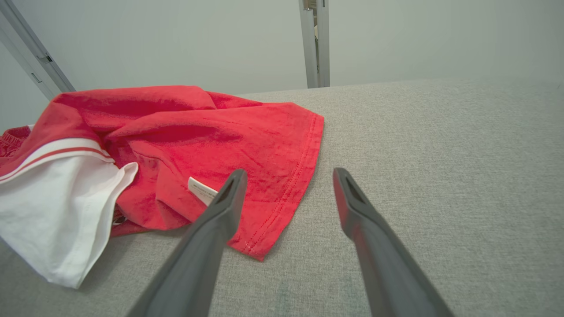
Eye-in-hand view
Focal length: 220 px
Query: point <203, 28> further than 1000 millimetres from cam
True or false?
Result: False.
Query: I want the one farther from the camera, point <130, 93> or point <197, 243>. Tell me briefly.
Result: Farther: point <130, 93>
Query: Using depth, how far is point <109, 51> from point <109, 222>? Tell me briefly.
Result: Around 837 millimetres, point to point.
